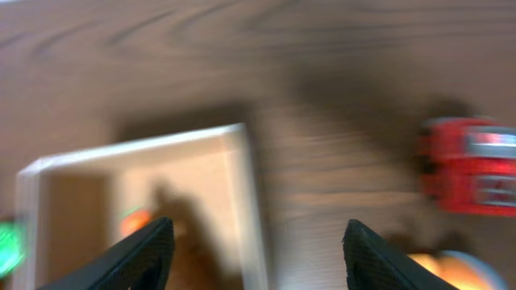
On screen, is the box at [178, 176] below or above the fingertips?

above

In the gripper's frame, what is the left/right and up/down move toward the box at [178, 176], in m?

0.094 m to the left, 0.094 m down

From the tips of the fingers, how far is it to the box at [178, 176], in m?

0.237 m

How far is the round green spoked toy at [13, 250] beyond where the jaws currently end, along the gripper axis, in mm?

142 mm

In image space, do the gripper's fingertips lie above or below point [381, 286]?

above

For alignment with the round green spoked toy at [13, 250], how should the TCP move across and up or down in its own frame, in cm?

27.4 cm to the left, 15.9 cm down

